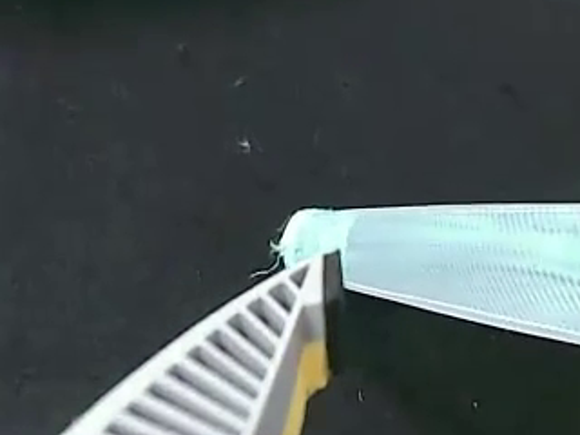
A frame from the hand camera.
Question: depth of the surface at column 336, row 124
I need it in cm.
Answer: I'd say 39.4 centimeters.

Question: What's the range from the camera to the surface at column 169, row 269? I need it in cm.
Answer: 34.3 centimeters or so.

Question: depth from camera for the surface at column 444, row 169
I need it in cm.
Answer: Close to 38.1 centimeters.

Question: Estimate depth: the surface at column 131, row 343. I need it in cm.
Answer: I'd say 32.3 centimeters.

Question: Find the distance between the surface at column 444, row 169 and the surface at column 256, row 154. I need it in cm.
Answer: Looks like 8.8 centimeters.

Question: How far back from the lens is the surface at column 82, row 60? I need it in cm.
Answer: Roughly 41.2 centimeters.

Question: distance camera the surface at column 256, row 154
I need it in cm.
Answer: The camera is 38.1 centimeters from the surface at column 256, row 154.

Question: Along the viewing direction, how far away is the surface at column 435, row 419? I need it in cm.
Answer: The camera is 30.8 centimeters from the surface at column 435, row 419.

